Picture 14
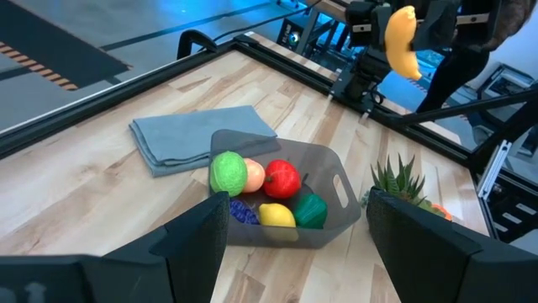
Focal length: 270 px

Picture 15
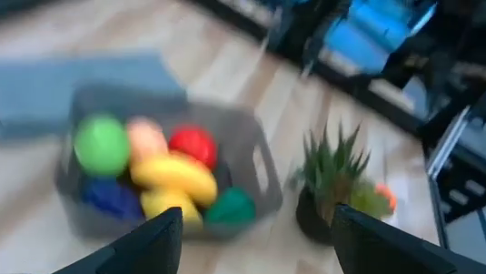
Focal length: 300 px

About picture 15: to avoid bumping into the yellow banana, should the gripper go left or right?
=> right
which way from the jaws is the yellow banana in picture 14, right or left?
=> right
